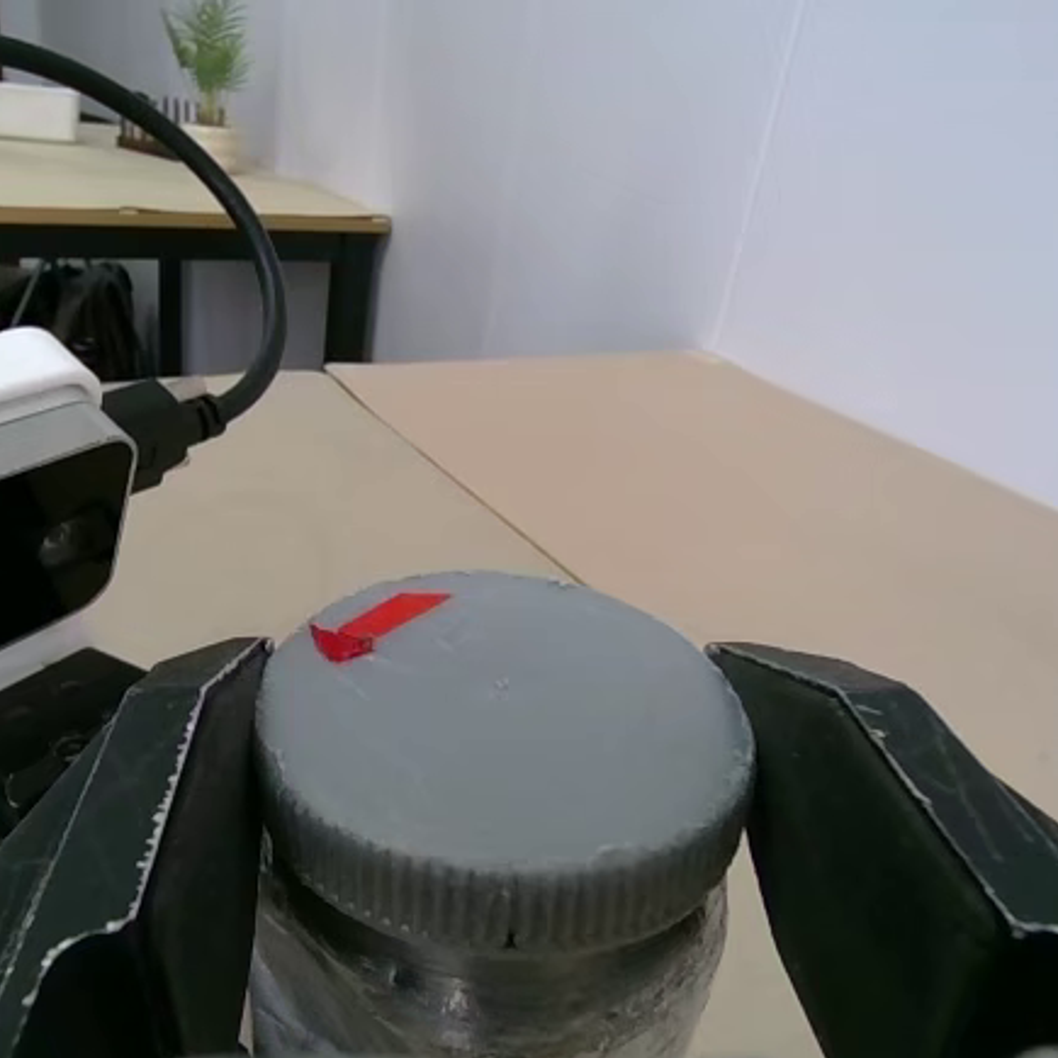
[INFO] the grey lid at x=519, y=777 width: 4.3 centimetres
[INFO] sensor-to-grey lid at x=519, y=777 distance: 8.1 centimetres
